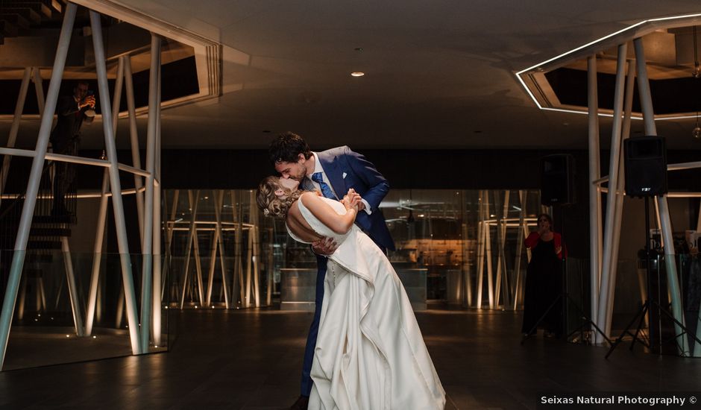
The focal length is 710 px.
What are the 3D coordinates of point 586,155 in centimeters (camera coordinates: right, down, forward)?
(443, -93, 1340)

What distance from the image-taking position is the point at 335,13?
6078 mm

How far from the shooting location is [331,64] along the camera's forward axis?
773 centimetres

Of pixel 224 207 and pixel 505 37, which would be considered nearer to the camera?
pixel 505 37

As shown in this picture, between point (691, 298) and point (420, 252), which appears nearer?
point (691, 298)

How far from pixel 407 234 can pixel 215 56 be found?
7.31 meters

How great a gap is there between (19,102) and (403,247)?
762 centimetres

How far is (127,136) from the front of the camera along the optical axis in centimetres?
1212

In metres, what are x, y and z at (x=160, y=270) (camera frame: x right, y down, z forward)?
(-1.81, 0.62, 6.79)

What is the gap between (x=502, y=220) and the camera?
44.9 feet

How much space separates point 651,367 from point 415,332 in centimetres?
309

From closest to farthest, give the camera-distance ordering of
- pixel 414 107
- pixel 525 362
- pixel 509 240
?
1. pixel 525 362
2. pixel 414 107
3. pixel 509 240

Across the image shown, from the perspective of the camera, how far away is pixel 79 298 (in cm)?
602

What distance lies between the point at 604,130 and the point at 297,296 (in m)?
6.13

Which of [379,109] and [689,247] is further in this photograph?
[379,109]

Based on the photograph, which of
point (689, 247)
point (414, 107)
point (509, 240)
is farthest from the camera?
point (509, 240)

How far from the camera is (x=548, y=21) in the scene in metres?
6.24

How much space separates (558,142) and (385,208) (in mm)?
3477

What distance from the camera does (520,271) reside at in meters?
13.6

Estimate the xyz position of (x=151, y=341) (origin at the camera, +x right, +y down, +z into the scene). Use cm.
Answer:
(-186, 128, 668)

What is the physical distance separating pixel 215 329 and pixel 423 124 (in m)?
4.43

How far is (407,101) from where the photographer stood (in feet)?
30.8

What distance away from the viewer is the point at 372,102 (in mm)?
9492
